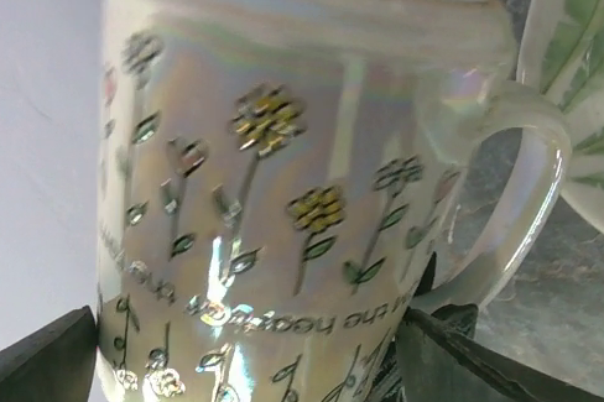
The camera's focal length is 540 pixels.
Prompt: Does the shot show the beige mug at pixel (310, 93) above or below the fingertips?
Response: Above

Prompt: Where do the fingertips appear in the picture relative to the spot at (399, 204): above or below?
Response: Below

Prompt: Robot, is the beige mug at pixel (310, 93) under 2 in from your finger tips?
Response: No

